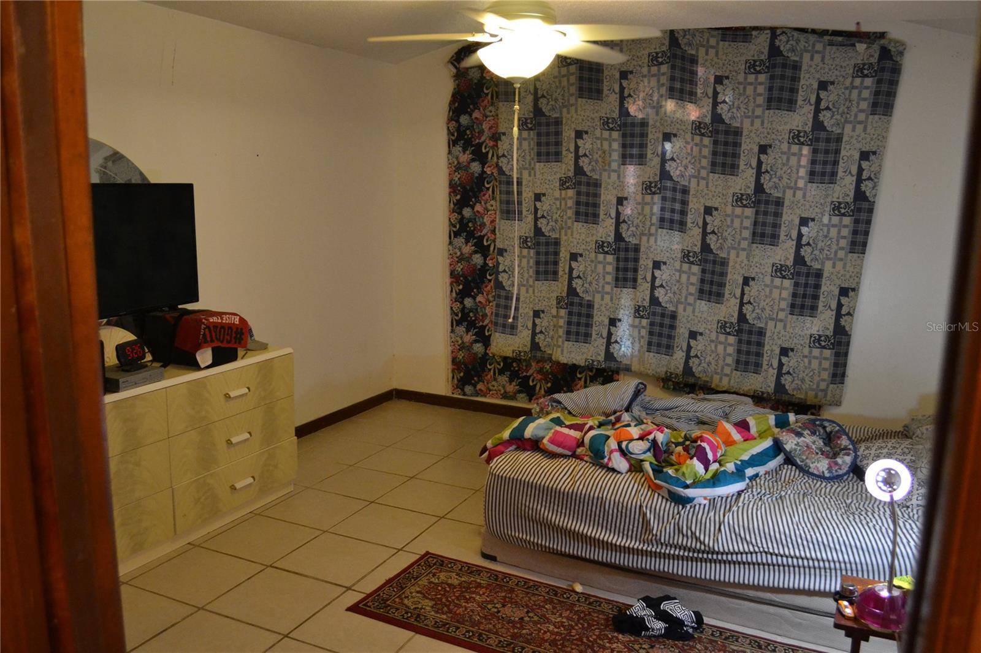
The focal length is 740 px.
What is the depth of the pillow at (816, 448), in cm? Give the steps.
Edges: (779, 447), (856, 447)
Physical size ≈ 29.7 cm
Apparent size = 856 − 779 = 77 px
Depth = focal length × physical size ÷ apparent size = 740 × 29.7 ÷ 77 = 285.4 cm
